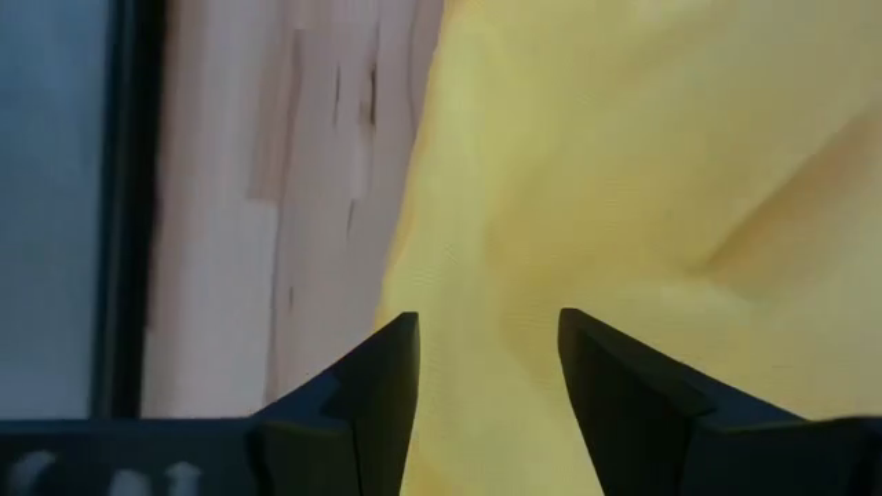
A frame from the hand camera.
What offset, measured in the gripper's frame, separates the fingertips from the yellow towel @ (x=644, y=183)? Answer in a sentence.

To land the fingertips on the yellow towel @ (x=644, y=183), translate the gripper 6.8 centimetres to the right, 2.1 centimetres up and 7.7 centimetres forward.

